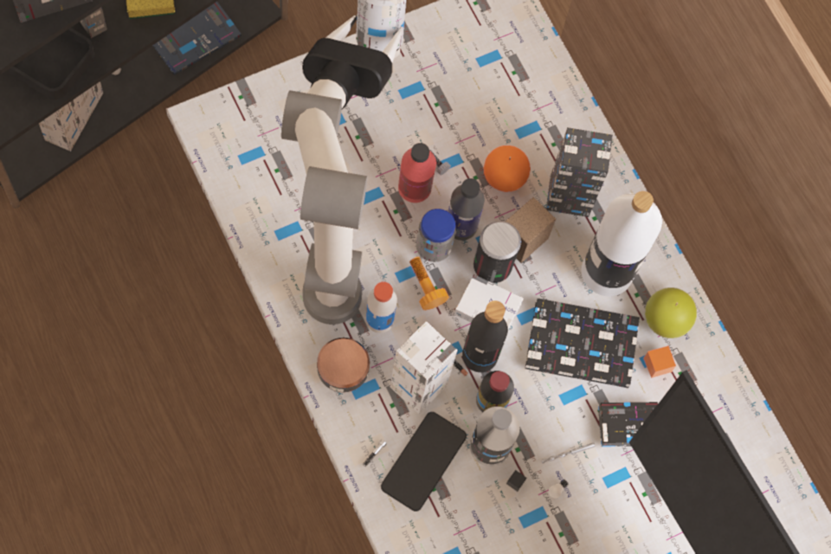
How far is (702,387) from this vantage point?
2.628 m

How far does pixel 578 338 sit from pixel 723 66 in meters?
0.508

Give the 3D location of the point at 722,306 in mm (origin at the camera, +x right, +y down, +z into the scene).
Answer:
(586, 57, 3056)

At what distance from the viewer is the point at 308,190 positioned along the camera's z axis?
2.151 metres

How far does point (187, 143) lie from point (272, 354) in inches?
34.42

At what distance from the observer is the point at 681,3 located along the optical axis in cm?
268.0

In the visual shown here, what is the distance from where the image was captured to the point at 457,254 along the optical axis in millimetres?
2682

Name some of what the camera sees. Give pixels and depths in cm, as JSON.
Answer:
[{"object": "bottle", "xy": [416, 173], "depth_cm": 260.5}]

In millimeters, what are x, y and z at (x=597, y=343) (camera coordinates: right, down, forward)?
(298, 108, 2620)

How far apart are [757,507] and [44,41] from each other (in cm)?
173.1

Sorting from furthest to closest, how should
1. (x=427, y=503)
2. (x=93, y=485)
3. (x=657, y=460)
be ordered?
(x=93, y=485) → (x=427, y=503) → (x=657, y=460)

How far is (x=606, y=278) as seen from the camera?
8.528 ft

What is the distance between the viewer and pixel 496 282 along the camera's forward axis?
2661mm

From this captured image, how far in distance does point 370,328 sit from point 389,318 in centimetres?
6.1

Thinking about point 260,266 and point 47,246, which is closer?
point 260,266

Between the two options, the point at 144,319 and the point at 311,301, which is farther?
the point at 144,319

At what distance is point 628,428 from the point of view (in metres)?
2.568

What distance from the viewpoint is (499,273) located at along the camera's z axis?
262.2 cm
